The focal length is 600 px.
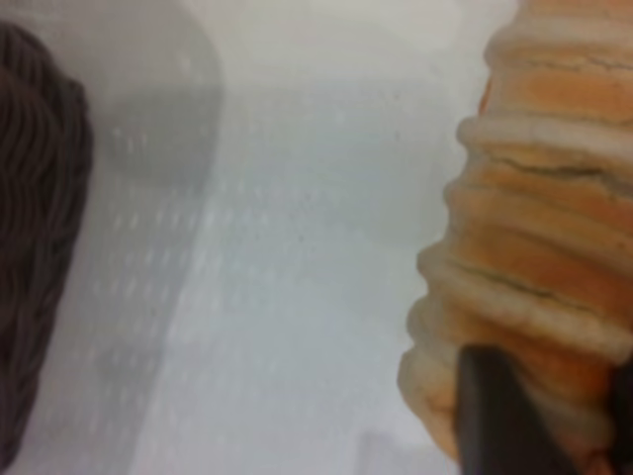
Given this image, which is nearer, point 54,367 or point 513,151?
point 513,151

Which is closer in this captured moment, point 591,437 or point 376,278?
point 591,437

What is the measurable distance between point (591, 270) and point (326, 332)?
0.079m

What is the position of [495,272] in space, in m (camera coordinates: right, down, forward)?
(0.036, 0.006, 0.119)

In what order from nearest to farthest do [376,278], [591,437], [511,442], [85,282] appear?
[511,442]
[591,437]
[376,278]
[85,282]

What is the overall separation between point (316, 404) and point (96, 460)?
75mm

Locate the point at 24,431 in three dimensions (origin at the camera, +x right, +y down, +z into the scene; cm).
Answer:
(-9.3, 6.1, 19.6)

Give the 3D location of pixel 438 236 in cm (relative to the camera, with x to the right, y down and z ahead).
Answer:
(3.4, -0.2, 16.2)

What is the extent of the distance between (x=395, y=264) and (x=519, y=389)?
2.57 inches

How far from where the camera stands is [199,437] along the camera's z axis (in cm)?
18.1

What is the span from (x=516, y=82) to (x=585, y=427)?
68 mm

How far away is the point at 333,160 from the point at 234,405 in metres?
0.077

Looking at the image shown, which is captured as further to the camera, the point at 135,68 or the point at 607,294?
the point at 135,68

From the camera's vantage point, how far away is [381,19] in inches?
6.62

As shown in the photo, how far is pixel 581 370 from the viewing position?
0.362 feet

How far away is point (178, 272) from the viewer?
184 millimetres

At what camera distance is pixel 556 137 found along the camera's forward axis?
0.115m

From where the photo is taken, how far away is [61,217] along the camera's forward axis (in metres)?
0.171

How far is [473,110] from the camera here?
160 mm

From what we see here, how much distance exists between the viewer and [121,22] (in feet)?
0.628

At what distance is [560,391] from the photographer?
0.112m

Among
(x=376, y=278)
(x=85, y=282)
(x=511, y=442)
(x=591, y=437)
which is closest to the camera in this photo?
(x=511, y=442)

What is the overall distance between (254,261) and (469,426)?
3.43 inches
